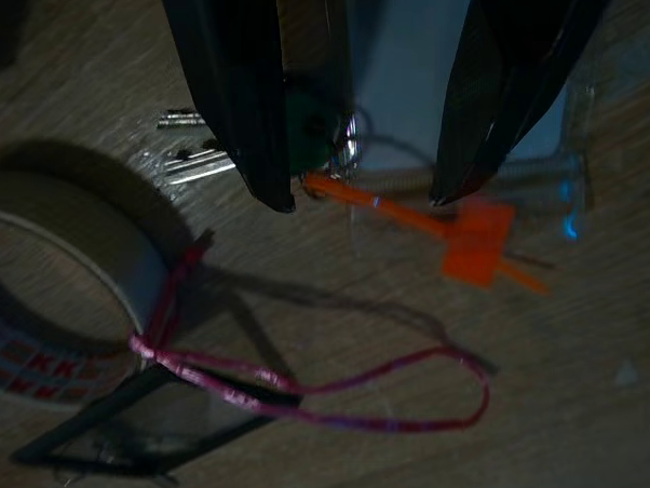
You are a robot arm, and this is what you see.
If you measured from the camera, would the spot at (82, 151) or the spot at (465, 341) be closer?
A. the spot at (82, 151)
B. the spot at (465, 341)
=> A
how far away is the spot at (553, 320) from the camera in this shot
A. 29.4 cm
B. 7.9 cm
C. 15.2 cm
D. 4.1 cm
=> C
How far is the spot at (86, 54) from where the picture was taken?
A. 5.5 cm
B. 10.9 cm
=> B
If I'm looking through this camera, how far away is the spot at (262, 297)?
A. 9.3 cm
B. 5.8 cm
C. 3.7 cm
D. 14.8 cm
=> D
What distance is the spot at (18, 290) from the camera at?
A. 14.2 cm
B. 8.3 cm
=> A
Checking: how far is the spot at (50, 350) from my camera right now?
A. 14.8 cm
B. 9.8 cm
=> A
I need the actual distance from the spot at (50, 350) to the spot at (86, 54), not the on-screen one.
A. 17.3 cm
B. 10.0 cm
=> B
